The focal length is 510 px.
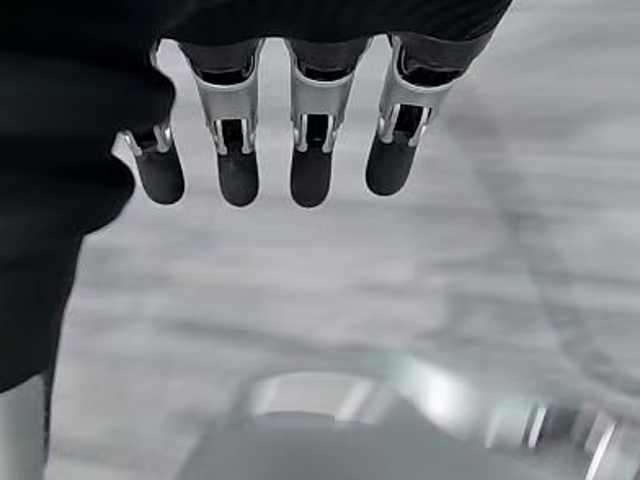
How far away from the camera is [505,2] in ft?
0.289

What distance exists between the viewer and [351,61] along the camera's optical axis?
0.132m

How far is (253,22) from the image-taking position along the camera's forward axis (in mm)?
86

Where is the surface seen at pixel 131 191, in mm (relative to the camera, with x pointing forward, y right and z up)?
(65, -24, 6)

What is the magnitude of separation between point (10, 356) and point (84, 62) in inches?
1.41

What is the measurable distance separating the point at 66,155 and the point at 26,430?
3.8cm

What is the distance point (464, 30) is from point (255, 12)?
0.119ft

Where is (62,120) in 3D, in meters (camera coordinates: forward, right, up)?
(0.053, -0.027, 0.012)

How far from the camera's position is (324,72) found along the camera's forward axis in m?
0.135

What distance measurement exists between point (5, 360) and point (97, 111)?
1.25 inches

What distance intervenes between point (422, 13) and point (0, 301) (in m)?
0.074

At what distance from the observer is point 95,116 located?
0.055m

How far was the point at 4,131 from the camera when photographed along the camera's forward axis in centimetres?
4.9

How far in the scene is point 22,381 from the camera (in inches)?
2.45

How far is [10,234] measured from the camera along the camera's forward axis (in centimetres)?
5.3

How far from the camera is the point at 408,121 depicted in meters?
0.151

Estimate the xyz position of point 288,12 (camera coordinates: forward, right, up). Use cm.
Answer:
(8.5, -0.5, 3.6)
